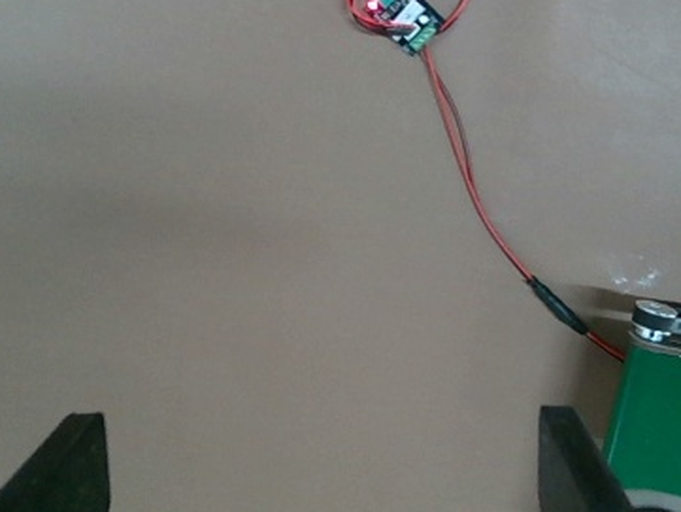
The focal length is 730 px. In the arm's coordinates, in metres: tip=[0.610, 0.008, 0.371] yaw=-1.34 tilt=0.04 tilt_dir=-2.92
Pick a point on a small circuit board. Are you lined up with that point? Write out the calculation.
Small circuit board: pixel (402, 12)
Going straight down, the gripper lands at: (360, 166)
Offset right in the image ~ 0.032 m
Offset up in the image ~ 0.111 m
Image right, in the arm's axes = (cos(yaw), sin(yaw)) = (cos(-1.34), sin(-1.34)) = (0.229, -0.973)
Image up, in the arm's axes = (-sin(yaw), cos(yaw)) = (0.973, 0.229)
Move = offset right * image right + offset up * image up = 0.032 * (0.229, -0.973) + 0.111 * (0.973, 0.229) = (0.115, -0.006) m
Goal = tip + move = (0.610, 0.008) + (0.115, -0.006) = (0.725, 0.002) m
Distance to move = sqrt(0.115**2 + (-0.006)**2) = 0.115 m
Lined up (within 0.02 m)? 0.115 >= 0.02, so no
